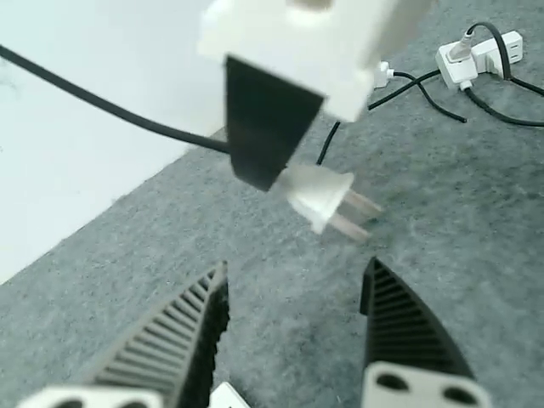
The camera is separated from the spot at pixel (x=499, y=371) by 0.22 meters.
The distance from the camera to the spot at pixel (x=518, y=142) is 0.35 meters.
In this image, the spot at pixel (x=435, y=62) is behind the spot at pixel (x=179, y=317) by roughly 0.38 meters.
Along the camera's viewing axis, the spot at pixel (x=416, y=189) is 0.35 meters out.
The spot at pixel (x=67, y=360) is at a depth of 0.32 meters.
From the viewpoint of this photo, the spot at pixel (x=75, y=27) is 0.38 meters away.
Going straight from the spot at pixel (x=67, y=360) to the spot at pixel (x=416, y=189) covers 0.33 meters.
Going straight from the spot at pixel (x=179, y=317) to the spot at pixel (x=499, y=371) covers 0.20 meters.
